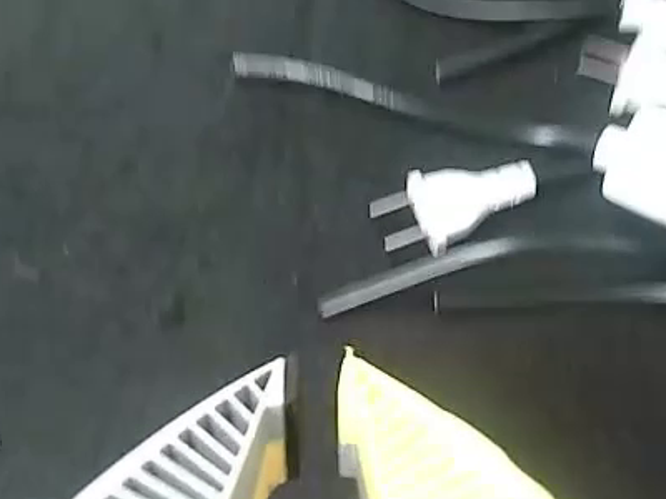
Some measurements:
Input: Give me the depth of the spot at column 600, row 360. Report lengths in meters. Round it. Digits only.
Output: 0.22
Input: Give me the depth of the spot at column 292, row 98. Report lengths in meters. Round it. Digits only.
Output: 0.24
Input: Give me the depth of the spot at column 10, row 468. Report lengths in meters. Round it. Digits only.
Output: 0.22
Input: Give me the depth of the spot at column 425, row 371. Report lengths in meters. Round it. Digits only.
Output: 0.22
Input: Give me the depth of the spot at column 565, row 433. Report lengths in meters. Round it. Digits only.
Output: 0.21
Input: Give me the depth of the spot at column 655, row 160. Report lengths in meters. Round it. Digits only.
Output: 0.19
Input: What's the depth to the spot at column 85, row 310? Report lengths in meters. Round it. Digits only.
Output: 0.23
Input: Please give distance of the spot at column 292, row 98 from the spot at column 425, row 371. Report lengths in meters. Round it. Digits only.
Output: 0.10
